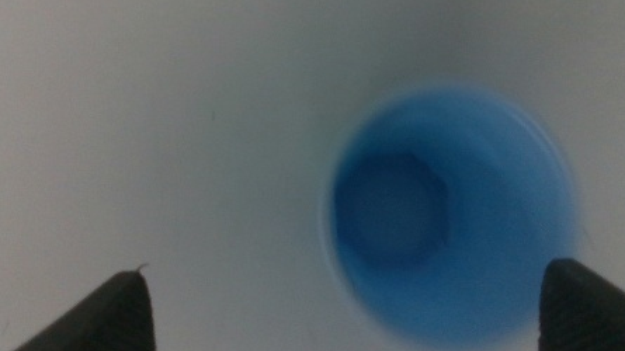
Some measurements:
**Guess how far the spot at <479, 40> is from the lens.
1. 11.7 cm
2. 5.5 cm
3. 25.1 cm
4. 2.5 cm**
3

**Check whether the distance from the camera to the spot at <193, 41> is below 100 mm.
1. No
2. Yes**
1

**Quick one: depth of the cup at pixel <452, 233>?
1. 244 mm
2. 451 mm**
1

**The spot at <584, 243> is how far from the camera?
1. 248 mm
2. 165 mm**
1

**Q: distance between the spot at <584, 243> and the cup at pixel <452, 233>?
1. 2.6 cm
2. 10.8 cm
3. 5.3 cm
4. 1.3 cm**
3

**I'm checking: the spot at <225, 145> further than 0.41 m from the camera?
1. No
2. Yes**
1

